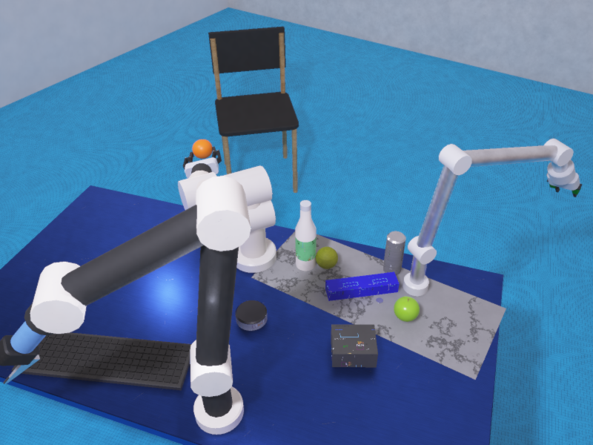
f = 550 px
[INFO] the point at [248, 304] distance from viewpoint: 149 cm
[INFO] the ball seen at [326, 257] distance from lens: 159 cm
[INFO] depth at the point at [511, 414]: 215 cm
